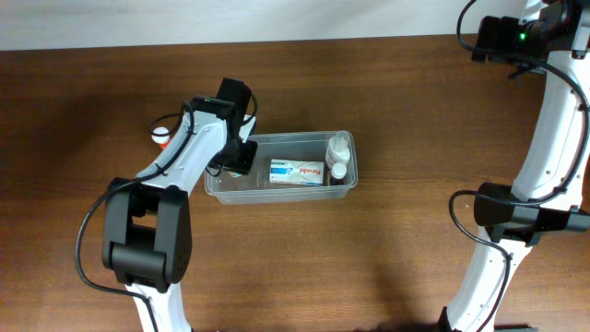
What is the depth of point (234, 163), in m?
0.822
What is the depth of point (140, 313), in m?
0.586
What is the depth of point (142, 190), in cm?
50.9
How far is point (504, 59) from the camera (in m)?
0.627
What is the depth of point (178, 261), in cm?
50.9
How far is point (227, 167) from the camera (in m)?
0.824
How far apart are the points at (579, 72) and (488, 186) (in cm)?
18.5
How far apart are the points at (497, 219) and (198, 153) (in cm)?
40.0
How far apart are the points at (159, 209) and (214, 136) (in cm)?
16.6
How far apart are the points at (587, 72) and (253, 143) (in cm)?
55.6
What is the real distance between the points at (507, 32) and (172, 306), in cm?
62.8
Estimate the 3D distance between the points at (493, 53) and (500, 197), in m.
0.230
